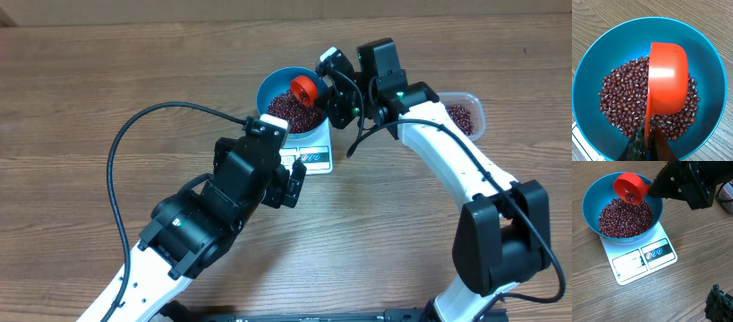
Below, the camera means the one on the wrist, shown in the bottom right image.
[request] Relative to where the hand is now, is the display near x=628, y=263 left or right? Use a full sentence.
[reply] To reach the display near x=628, y=263, the hand has to go left.
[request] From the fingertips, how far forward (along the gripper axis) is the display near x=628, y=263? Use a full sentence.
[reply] Along where the gripper points, the separation between its tips and the display near x=628, y=263 is 8.7 in.
